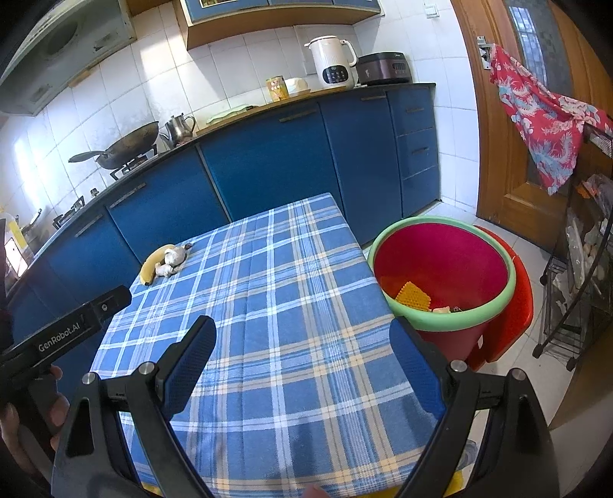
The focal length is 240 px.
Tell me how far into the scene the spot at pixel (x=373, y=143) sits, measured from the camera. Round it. ~94 cm.
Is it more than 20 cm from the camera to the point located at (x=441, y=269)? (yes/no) Yes.
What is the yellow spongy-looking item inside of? It is inside the large red tub with the pale green rim.
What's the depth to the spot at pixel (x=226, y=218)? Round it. ~80 cm.
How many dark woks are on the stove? There is one dark wok on the stove.
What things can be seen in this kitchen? There is a table with a blue plaid cloth, a banana, blue cabinets, a dark wok, a metal kettle, a white electric kettle, a red tub, a wire rack and a wooden door with a red floral cloth.
